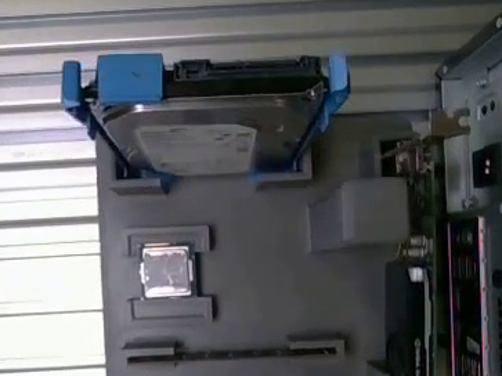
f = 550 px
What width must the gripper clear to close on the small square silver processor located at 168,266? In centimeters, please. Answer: 3.4 centimeters
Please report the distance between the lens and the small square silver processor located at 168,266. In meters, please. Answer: 0.358 meters
